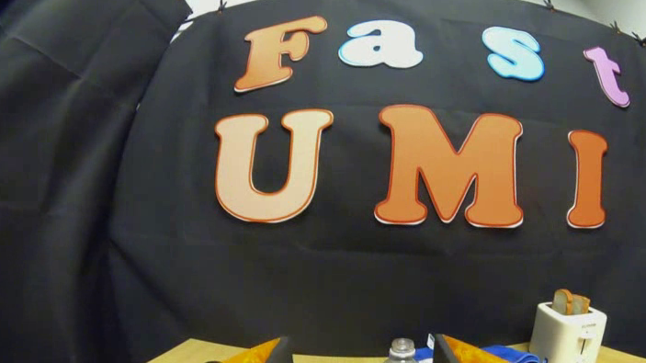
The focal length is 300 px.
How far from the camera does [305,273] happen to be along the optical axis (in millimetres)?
655

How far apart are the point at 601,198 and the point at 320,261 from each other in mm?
812

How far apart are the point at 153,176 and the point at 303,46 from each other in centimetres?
66.5

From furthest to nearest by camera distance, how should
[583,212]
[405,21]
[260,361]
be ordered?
[405,21]
[583,212]
[260,361]

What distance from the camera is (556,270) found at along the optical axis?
0.541 m

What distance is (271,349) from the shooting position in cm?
12.6

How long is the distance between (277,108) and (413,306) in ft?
2.264

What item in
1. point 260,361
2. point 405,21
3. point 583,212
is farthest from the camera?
point 405,21

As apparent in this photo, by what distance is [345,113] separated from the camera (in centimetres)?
75.3

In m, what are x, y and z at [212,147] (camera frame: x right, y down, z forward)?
(-0.317, -0.116, 0.799)

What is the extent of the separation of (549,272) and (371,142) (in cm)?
59.7

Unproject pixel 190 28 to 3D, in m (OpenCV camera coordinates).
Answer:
(-0.640, -0.830, 1.101)

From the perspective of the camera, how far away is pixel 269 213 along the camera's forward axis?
696 mm

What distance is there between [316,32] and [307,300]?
962 mm

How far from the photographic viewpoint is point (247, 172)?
29.33 inches

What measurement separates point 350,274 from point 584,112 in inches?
34.94

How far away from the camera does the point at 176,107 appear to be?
87.5 centimetres

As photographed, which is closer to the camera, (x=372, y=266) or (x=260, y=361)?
(x=260, y=361)

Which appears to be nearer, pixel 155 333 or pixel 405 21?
pixel 155 333

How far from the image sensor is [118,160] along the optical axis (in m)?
0.733

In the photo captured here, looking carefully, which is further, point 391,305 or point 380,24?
point 380,24

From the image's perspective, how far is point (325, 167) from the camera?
2.326ft

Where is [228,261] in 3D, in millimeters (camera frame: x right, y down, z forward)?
(-243, 220, 688)
